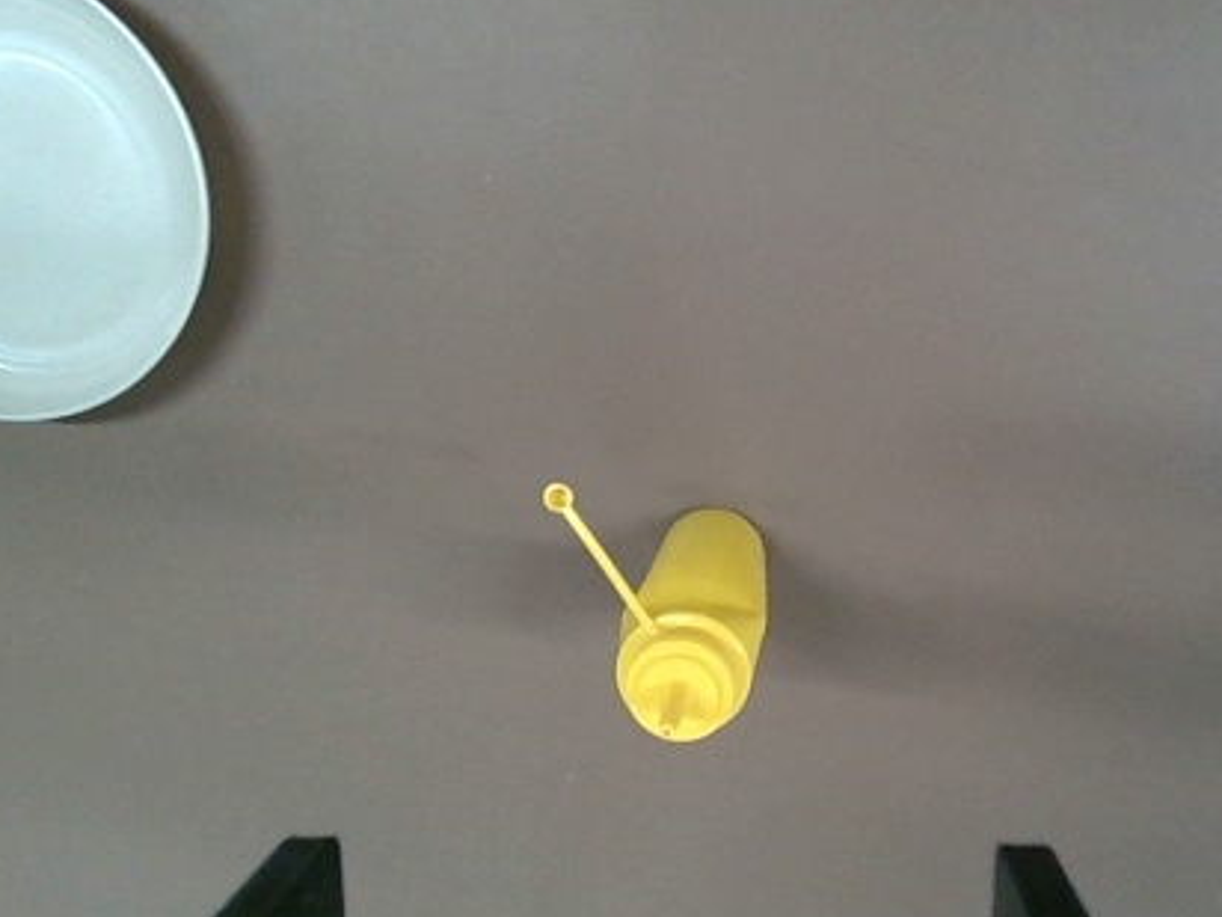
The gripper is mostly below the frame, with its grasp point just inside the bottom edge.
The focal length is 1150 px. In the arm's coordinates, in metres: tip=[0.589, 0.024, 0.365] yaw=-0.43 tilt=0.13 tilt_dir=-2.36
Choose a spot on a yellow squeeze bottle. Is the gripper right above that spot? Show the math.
Yellow squeeze bottle: at (698, 612)
Where the gripper would land: (758, 401)
Offset right in the picture ~ -0.018 m
Offset up in the picture ~ -0.054 m
Picture right, in the arm's axes = (cos(yaw), sin(yaw)) = (cos(-0.43), sin(-0.43)) = (0.909, -0.417)
Picture up, in the arm's axes = (-sin(yaw), cos(yaw)) = (0.417, 0.909)
Move = offset right * picture right + offset up * picture up = -0.018 * (0.909, -0.417) + (-0.054) * (0.417, 0.909) = (-0.039, -0.042) m
Target = tip + move = (0.589, 0.024) + (-0.039, -0.042) = (0.550, -0.018) m
Length of the move = sqrt((-0.039)**2 + (-0.042)**2) = 0.057 m
Lined up (within 0.02 m)? 0.057 >= 0.02, so no
